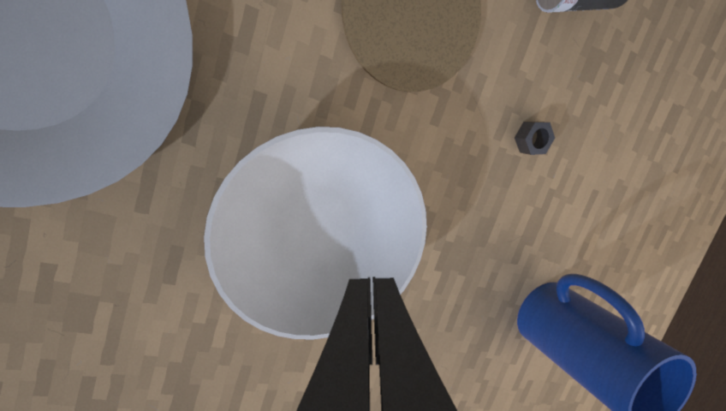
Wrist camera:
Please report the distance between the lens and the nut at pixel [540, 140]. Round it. 31 cm
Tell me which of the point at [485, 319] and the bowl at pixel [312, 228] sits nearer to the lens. the bowl at pixel [312, 228]
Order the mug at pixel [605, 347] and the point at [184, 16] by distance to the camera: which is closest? the point at [184, 16]
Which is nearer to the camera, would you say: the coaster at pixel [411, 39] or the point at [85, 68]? the point at [85, 68]
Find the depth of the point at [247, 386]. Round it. 29 cm
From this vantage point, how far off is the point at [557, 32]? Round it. 29 cm
